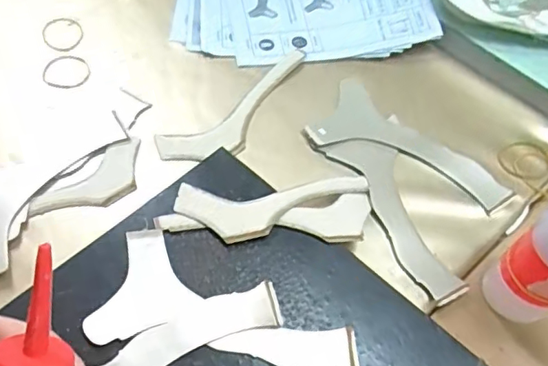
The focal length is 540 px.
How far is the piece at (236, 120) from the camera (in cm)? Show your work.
Opposite edges: (157, 151), (303, 61)
Real span ≈ 16.3 cm
Apparent span = sqrt((303 - 157)^2 + (151 - 61)^2) = 172 px
Distance = focal length * real span / apparent span = 540 * 16.3 / 172 = 51.2 cm
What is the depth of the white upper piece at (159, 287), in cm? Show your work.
Opposite edges: (83, 330), (218, 297)
Real span ≈ 10.4 cm
Apparent span = sqrt((218 - 83)^2 + (330 - 297)^2) = 139 px
Distance = focal length * real span / apparent span = 540 * 10.4 / 139 = 40.4 cm
